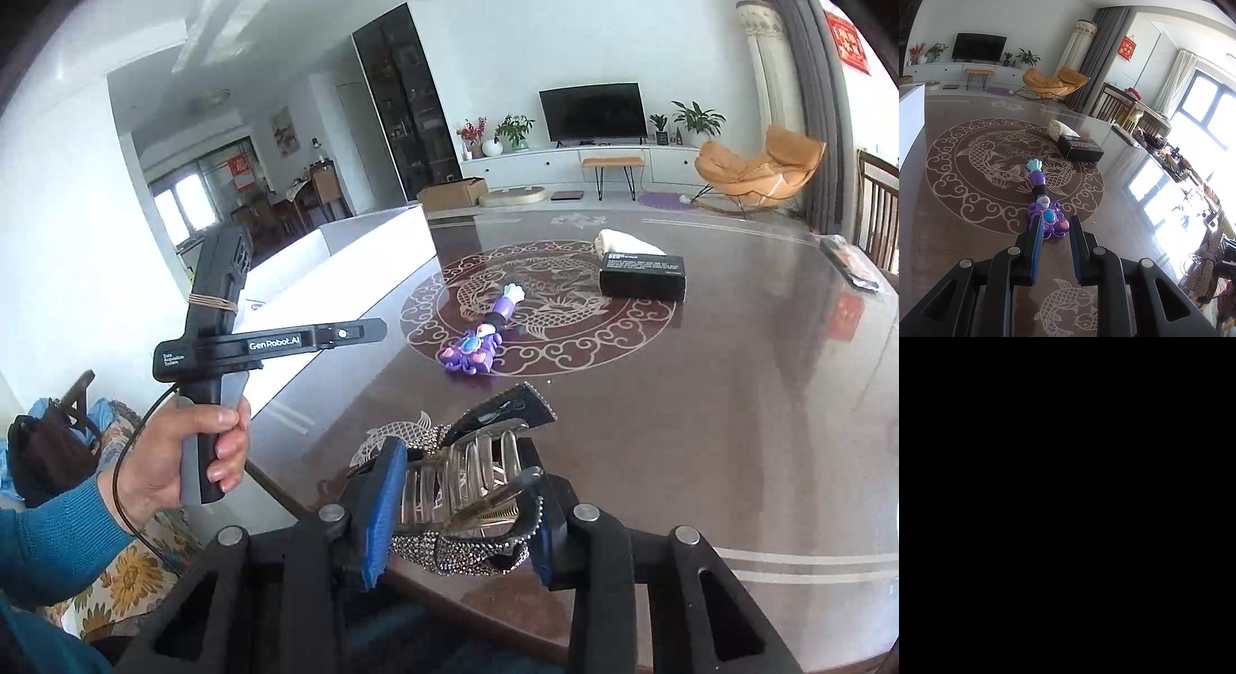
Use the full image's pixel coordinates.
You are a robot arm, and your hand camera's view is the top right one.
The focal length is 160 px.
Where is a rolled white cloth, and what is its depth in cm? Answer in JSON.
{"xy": [1058, 128], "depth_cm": 36.1}
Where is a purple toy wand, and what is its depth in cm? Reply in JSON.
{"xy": [1038, 179], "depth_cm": 23.0}
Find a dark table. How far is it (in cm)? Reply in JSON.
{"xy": [954, 233], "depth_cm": 15.4}
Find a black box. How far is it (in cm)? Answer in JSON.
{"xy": [1079, 150], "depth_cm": 34.2}
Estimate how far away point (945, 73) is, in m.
1.717
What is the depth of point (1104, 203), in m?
0.295
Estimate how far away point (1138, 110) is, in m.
1.999
